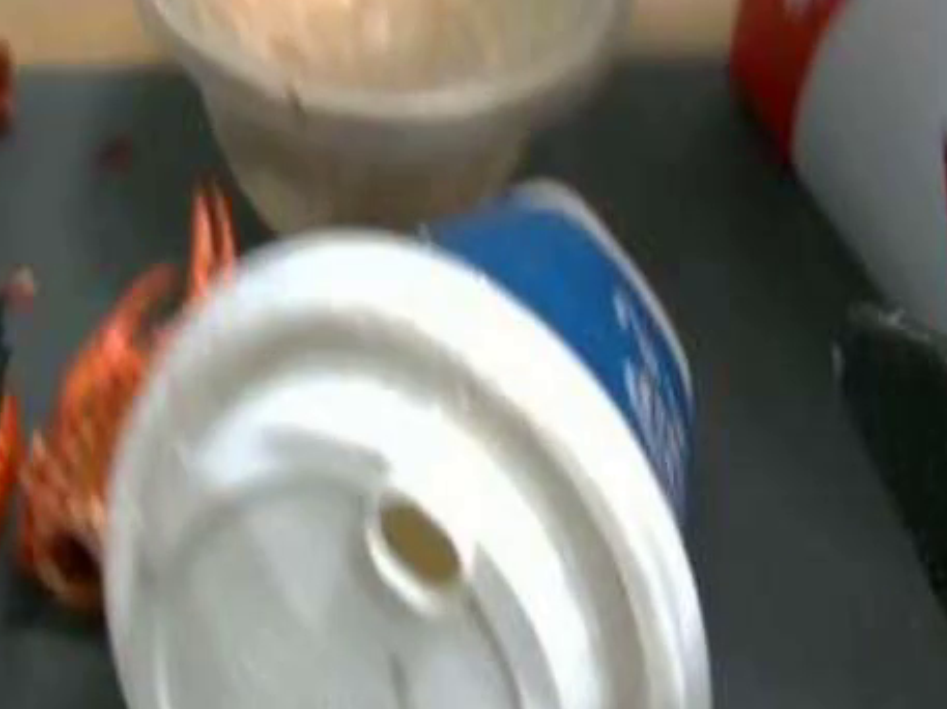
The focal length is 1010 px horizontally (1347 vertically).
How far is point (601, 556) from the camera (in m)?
0.12
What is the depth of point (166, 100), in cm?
40.8
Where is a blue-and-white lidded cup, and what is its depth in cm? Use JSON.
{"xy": [415, 581], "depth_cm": 12.5}
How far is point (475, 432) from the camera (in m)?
0.12
